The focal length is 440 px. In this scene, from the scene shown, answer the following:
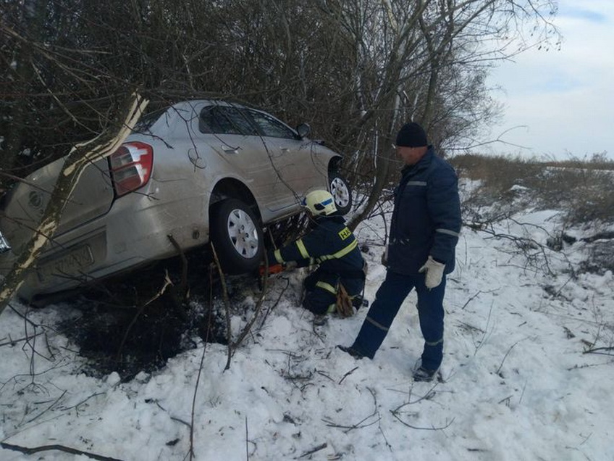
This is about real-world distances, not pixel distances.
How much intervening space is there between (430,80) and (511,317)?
3.56m

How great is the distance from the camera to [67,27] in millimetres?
5711

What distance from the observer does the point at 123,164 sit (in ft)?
10.6

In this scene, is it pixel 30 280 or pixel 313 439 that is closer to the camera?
pixel 313 439

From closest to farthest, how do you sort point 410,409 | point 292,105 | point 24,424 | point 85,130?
point 24,424 < point 410,409 < point 85,130 < point 292,105

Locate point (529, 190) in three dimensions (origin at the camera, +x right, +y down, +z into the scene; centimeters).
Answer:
(661, -119, 1311)

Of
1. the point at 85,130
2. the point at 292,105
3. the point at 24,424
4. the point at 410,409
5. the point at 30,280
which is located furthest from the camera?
the point at 292,105

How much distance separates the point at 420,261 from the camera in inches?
134

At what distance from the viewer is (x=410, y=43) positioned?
6105 mm

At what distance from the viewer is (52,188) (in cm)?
329

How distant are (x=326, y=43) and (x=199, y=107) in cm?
363

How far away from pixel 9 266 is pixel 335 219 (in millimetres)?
2747

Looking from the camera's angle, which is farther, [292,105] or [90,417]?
[292,105]

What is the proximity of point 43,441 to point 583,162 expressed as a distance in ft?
59.2

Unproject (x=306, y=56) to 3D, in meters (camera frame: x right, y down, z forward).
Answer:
(-0.01, -2.74, 6.96)

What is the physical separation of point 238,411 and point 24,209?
234 cm

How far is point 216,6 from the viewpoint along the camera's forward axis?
7012 millimetres

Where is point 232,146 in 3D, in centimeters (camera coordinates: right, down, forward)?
(-71, -80, 421)

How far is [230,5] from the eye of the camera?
6.98 m

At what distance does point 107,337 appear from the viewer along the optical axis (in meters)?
3.46

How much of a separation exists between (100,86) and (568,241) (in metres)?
7.63

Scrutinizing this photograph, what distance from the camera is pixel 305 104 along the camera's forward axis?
5348 millimetres
